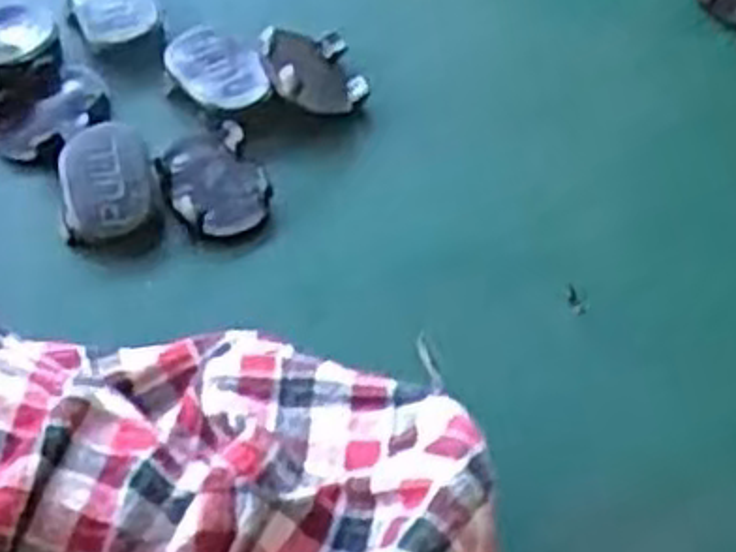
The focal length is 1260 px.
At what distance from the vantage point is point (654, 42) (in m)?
0.46

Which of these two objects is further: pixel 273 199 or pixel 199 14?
pixel 199 14

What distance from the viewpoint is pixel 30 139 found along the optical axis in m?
0.41

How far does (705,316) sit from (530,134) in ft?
0.27

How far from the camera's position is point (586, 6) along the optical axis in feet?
1.56

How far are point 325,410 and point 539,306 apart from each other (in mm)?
103

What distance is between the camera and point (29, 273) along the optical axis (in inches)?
15.52

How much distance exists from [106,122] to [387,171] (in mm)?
94

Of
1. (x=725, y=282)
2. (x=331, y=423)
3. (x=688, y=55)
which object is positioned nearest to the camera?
(x=331, y=423)

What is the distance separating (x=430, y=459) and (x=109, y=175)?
0.573 ft

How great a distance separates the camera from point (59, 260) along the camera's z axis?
0.40 m

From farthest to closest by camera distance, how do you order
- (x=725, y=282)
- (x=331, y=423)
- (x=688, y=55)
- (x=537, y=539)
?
(x=688, y=55) > (x=725, y=282) > (x=537, y=539) > (x=331, y=423)

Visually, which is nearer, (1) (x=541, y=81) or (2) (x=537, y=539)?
(2) (x=537, y=539)

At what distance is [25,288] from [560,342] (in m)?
0.17

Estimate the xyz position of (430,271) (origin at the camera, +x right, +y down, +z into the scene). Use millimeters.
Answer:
(19, -1, 392)

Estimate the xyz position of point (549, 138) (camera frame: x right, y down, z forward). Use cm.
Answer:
(5.9, -4.5, 42.1)

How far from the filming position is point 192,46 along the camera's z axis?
0.44 metres

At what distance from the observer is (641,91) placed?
0.44 m

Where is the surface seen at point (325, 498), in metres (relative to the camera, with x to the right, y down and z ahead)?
(-0.010, 0.050, 0.283)

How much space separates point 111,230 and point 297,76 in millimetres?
83

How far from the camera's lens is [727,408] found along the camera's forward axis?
1.242ft

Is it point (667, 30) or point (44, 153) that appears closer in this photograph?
point (44, 153)

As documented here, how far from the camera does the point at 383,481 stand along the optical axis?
0.28 m
